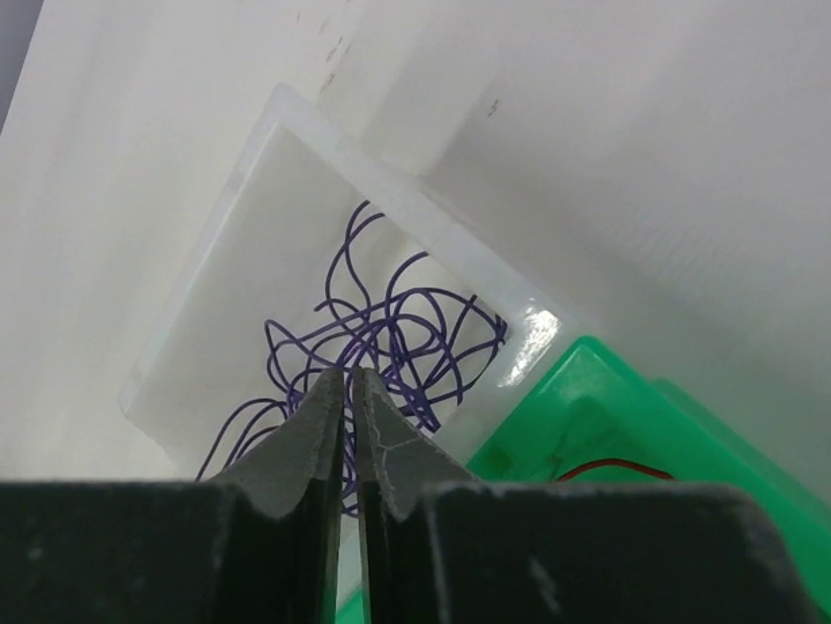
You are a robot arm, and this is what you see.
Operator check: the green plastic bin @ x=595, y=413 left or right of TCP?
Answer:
right
